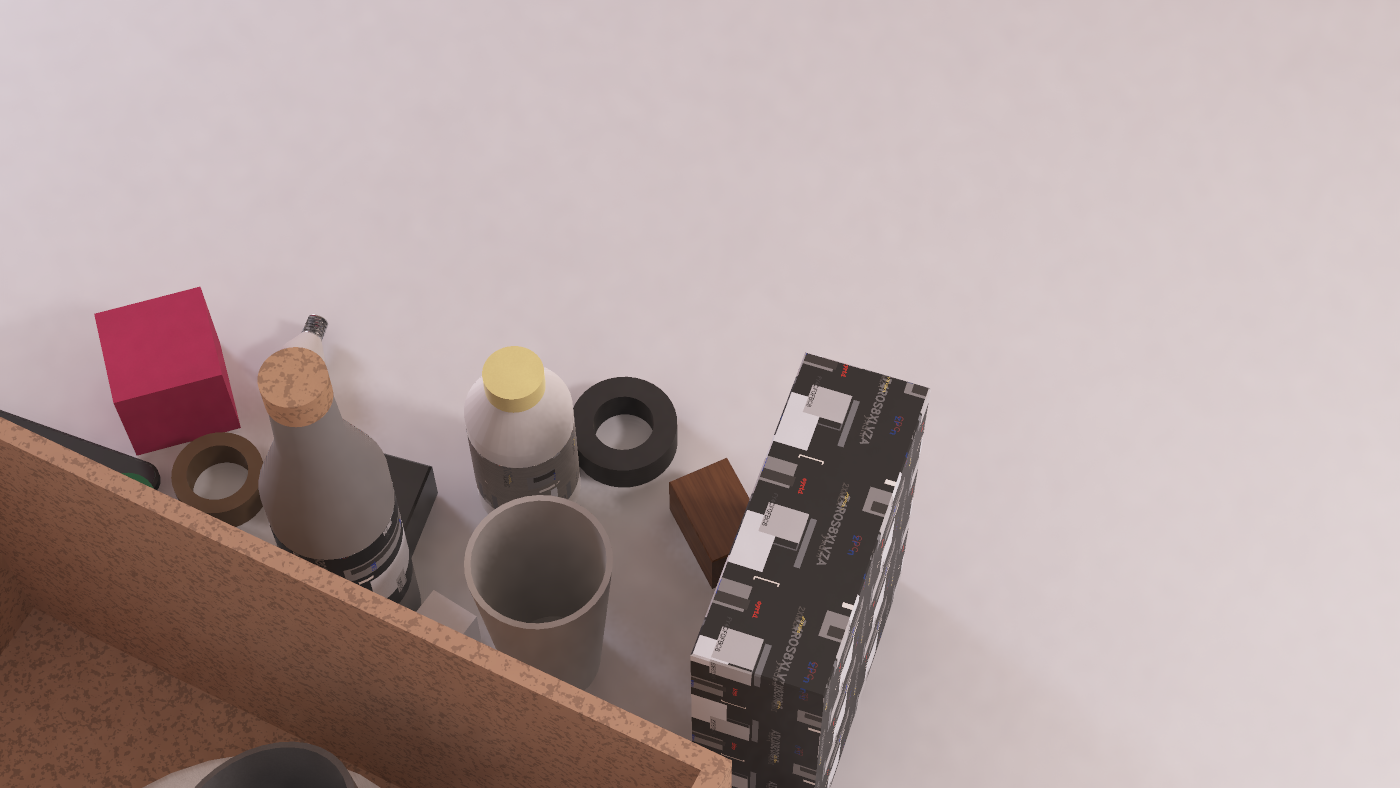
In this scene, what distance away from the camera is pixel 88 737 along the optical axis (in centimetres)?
116.7

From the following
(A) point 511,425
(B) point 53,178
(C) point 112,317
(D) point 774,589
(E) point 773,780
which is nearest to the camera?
(D) point 774,589

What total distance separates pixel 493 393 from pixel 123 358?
21.4 centimetres

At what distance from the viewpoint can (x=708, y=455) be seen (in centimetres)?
124.8

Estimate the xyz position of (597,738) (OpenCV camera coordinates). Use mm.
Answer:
(-42, 140, 955)

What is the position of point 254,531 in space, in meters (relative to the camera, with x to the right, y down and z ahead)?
(-0.232, 0.072, 1.227)

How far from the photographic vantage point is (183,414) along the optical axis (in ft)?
4.034

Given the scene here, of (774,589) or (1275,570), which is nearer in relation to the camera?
(774,589)

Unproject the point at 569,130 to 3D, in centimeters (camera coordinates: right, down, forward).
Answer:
(-7.5, -15.1, 135.5)

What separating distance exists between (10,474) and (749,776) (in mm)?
356

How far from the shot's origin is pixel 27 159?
1.346 metres

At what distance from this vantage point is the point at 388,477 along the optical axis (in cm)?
108.6

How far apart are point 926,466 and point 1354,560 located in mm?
225

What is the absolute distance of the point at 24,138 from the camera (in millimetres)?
1354

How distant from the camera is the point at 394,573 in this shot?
1.136m

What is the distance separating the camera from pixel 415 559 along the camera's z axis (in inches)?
47.96

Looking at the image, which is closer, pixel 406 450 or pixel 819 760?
pixel 819 760

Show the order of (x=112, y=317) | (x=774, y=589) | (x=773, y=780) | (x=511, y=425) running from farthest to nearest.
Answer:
1. (x=112, y=317)
2. (x=511, y=425)
3. (x=773, y=780)
4. (x=774, y=589)

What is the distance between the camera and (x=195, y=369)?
1211mm

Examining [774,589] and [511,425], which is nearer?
[774,589]

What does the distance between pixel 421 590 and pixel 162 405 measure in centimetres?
16.5

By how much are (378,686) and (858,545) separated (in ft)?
0.725

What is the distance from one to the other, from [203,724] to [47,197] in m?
0.343
